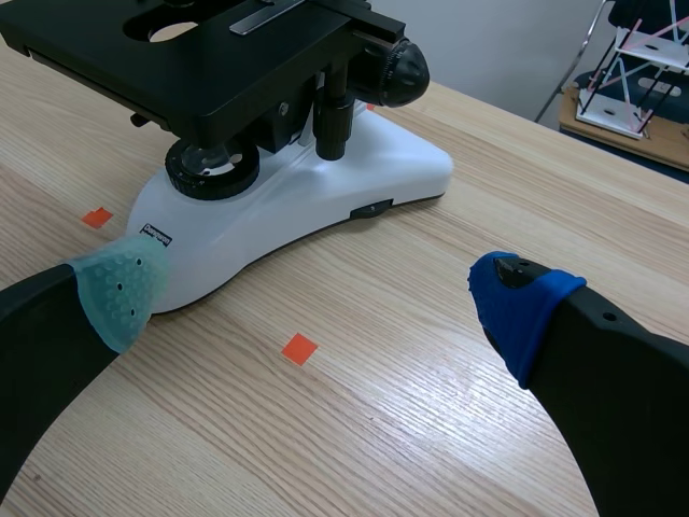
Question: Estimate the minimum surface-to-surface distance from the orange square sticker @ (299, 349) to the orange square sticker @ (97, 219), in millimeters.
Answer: Around 196 mm.

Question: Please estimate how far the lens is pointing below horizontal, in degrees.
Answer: Around 54 degrees.

